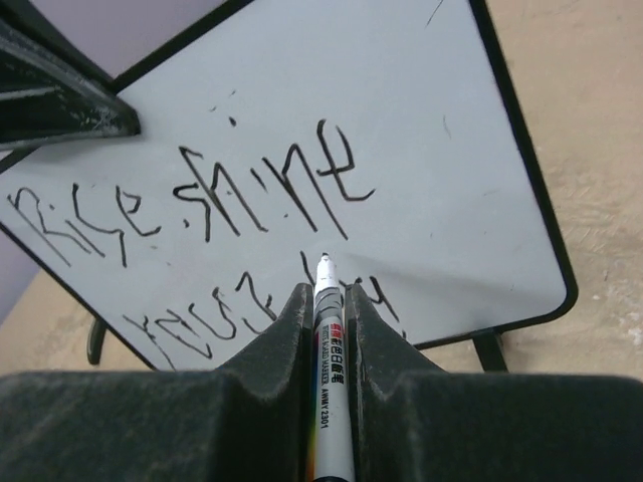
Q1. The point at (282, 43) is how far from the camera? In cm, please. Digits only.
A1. 17.2

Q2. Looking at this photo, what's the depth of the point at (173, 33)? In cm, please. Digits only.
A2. 78.6

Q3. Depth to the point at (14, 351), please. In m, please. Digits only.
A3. 0.586

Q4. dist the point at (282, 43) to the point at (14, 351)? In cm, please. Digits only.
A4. 61.4

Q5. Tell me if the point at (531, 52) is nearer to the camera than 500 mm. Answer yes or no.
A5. Yes.

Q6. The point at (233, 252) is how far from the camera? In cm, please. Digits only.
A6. 24.3

